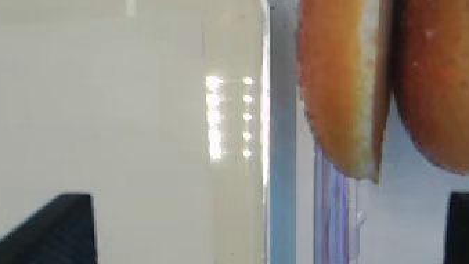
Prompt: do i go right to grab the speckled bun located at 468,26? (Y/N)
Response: Y

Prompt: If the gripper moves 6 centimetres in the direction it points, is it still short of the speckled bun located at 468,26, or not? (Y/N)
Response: Y

